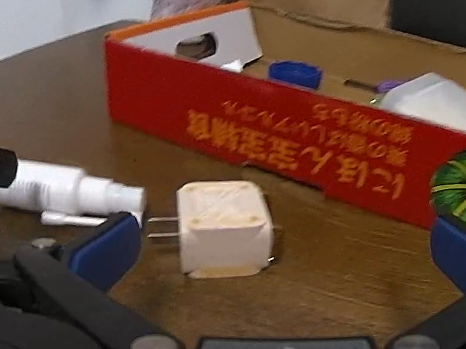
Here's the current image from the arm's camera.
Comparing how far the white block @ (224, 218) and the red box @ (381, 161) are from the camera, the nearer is the white block.
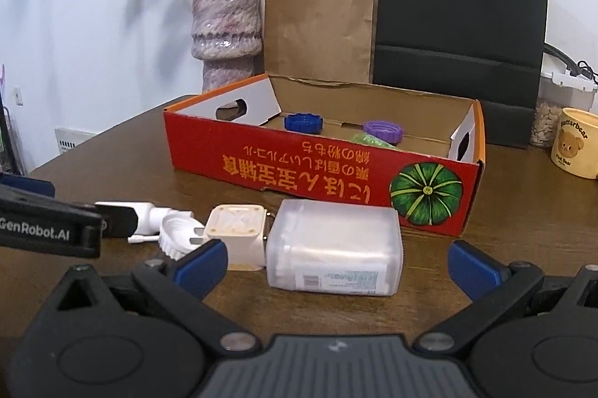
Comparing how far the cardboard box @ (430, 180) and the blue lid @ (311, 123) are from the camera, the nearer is the cardboard box.
